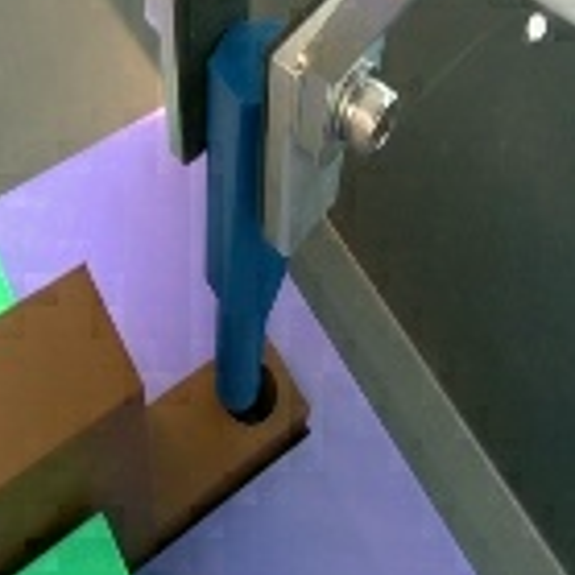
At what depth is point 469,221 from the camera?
0.280 meters

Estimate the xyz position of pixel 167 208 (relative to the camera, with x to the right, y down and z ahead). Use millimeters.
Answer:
(-49, -24, 261)

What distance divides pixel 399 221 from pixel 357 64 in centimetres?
19.8

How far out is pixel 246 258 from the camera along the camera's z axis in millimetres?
160

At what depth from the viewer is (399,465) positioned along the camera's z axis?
22.6 centimetres

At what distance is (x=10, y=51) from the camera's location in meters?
0.365

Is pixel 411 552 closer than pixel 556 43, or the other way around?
pixel 411 552

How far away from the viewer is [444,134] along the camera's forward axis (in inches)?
11.04

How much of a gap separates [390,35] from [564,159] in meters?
0.085

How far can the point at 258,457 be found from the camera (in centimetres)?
21.4

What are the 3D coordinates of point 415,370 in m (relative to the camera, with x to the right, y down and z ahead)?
(0.058, 0.029, 0.306)

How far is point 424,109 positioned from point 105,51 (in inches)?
7.62

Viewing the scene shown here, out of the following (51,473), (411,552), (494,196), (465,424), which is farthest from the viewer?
(465,424)

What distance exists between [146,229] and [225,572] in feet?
0.352

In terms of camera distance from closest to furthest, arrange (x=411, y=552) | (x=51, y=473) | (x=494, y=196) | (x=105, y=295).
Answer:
(x=51, y=473), (x=411, y=552), (x=105, y=295), (x=494, y=196)

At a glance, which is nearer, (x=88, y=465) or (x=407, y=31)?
(x=88, y=465)

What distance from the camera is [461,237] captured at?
0.930ft

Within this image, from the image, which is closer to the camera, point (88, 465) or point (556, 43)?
point (88, 465)

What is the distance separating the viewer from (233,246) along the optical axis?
0.511 ft

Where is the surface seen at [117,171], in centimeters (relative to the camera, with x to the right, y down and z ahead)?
(-7.1, -3.7, 26.6)

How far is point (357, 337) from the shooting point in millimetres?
310

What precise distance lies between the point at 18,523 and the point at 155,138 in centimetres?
16.5

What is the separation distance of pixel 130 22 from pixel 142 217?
0.551ft
